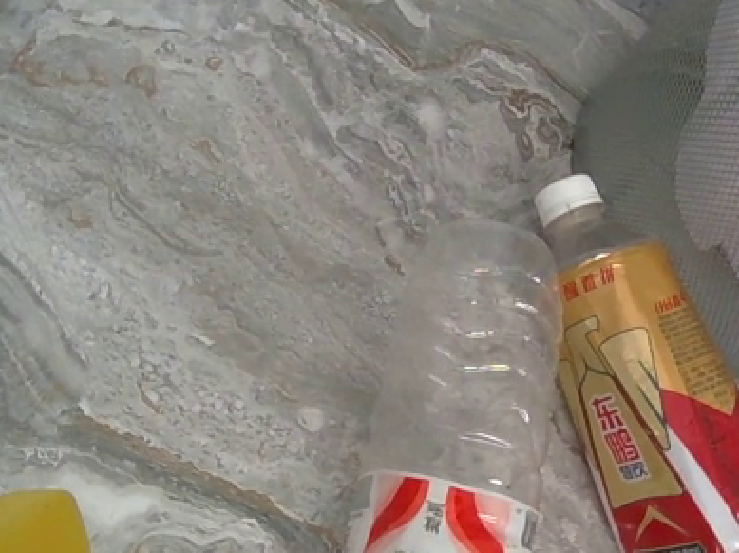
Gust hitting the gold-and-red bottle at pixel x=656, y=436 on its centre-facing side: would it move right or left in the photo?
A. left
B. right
B. right
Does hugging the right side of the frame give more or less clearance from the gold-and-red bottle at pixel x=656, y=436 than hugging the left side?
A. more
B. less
B. less
